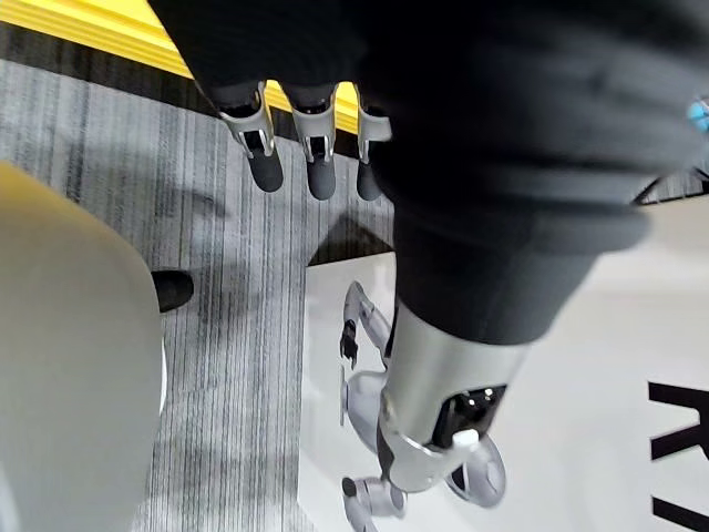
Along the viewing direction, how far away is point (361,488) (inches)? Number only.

17.3

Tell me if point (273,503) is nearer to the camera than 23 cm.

No

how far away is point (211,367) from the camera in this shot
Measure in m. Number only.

0.548

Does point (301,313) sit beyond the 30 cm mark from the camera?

Yes

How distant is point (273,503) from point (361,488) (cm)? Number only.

24.4

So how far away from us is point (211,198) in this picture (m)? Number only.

0.573

